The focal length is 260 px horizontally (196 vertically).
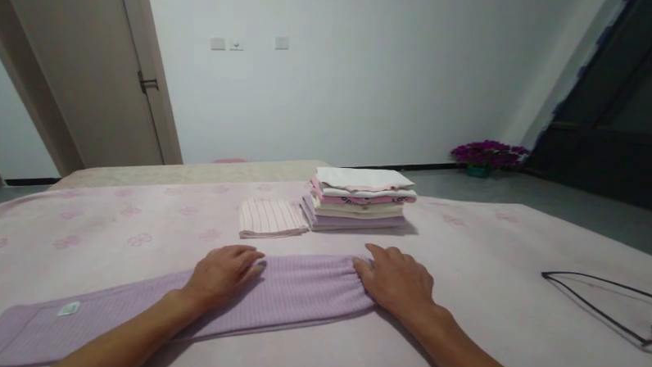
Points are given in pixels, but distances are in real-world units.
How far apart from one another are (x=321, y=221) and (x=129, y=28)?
2.00m

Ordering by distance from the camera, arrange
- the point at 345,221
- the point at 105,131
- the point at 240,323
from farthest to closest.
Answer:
the point at 105,131, the point at 345,221, the point at 240,323

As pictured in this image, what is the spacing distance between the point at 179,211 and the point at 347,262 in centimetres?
45.3

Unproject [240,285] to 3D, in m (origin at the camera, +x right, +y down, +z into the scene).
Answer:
(-0.127, 0.201, 0.361)

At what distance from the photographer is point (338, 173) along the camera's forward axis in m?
0.59

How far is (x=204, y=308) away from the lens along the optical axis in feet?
1.02

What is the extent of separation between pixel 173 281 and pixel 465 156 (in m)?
2.60

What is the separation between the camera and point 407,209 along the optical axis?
777 millimetres

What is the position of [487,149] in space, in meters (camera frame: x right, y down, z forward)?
(1.301, -0.379, 2.507)

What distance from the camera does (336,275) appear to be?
1.441 ft

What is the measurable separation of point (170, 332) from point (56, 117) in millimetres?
2239

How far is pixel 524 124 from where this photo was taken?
7.971ft

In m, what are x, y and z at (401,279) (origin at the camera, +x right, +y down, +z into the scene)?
(0.102, 0.180, 0.396)

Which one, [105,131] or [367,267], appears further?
[105,131]

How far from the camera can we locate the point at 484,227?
0.71m

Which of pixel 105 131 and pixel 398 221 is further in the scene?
pixel 105 131

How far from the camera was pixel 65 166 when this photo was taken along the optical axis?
1595 millimetres

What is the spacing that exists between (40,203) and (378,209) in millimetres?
913

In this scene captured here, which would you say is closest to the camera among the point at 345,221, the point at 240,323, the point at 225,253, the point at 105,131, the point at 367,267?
the point at 240,323

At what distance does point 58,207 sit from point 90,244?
27.6 centimetres

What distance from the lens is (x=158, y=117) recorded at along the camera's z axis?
1.67 metres

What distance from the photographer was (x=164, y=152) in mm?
1882
